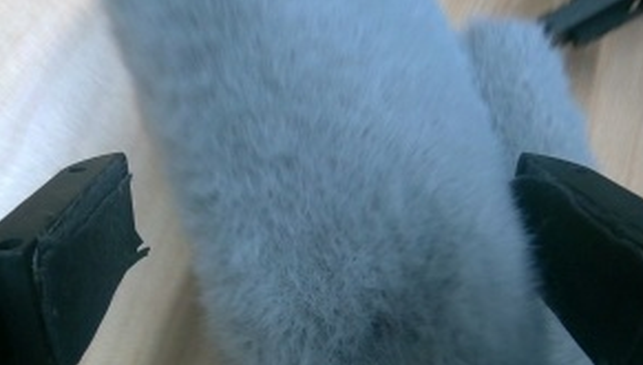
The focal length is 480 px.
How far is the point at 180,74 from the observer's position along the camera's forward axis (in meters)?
0.120

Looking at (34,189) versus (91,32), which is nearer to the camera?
(34,189)

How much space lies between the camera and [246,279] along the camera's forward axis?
0.102 meters

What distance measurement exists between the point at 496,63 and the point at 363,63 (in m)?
0.048

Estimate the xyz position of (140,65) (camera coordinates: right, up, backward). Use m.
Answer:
(-0.048, 0.031, -0.124)

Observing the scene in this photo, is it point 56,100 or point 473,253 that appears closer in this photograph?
point 473,253

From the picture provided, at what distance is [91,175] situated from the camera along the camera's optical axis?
0.286 feet

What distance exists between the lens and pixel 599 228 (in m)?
0.084

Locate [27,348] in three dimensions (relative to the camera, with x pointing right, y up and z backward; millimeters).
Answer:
(-42, -24, -65)

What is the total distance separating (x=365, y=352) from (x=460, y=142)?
0.058 metres

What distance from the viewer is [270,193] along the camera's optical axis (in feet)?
0.358

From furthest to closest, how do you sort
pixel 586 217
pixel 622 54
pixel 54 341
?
pixel 622 54
pixel 586 217
pixel 54 341

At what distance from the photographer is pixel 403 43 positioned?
0.140 metres

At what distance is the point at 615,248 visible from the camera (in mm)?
79

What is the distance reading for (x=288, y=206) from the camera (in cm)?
10.8

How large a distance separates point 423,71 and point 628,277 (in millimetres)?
78

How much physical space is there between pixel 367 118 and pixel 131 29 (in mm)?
68
